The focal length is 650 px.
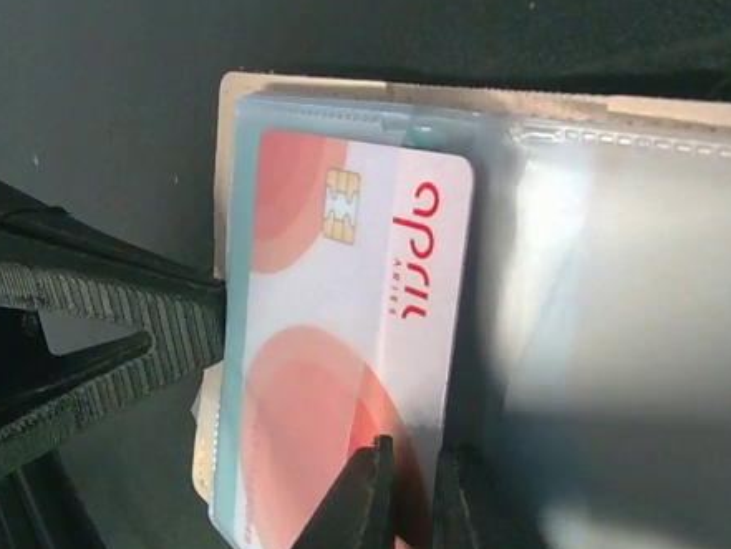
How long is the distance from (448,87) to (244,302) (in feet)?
0.19

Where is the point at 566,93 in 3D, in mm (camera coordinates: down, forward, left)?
(-24, 84, -27)

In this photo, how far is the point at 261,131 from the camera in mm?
125

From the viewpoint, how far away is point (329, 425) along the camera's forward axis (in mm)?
109

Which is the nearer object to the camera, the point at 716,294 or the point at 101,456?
the point at 716,294

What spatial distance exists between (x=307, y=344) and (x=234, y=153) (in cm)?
4.5

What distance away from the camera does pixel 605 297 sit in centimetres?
7.6

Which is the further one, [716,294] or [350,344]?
[350,344]

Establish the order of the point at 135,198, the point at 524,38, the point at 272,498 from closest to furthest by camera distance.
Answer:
the point at 524,38
the point at 272,498
the point at 135,198

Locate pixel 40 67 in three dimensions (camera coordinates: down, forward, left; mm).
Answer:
(-95, 299, 148)

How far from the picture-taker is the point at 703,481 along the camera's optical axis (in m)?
0.07

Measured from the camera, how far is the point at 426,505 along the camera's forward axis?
0.300 feet

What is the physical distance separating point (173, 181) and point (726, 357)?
153 millimetres

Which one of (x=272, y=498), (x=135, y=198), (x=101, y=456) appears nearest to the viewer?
(x=272, y=498)

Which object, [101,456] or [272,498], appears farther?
[101,456]

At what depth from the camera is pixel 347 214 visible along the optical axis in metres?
0.10

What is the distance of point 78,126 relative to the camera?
254 millimetres

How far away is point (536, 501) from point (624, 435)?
0.02 metres

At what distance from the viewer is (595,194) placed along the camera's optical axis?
0.08m

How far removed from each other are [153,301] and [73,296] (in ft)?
0.05

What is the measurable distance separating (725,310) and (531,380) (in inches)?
1.05

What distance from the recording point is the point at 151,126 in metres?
0.20

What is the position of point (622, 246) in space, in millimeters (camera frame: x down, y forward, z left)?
(-3, 75, -30)
